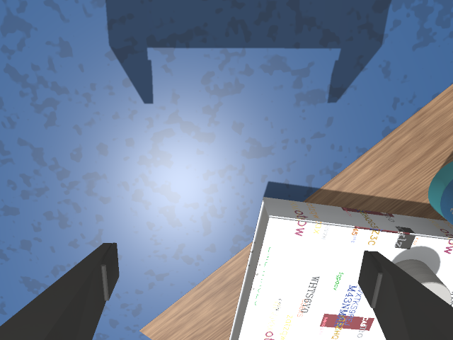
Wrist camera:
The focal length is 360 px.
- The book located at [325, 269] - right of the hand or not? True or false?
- true
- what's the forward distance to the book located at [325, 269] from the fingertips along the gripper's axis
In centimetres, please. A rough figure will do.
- approx. 8 cm
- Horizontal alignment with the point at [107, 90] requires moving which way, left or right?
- left
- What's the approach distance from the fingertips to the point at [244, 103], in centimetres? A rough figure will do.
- approx. 10 cm
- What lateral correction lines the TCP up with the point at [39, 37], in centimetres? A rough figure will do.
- 11 cm to the left
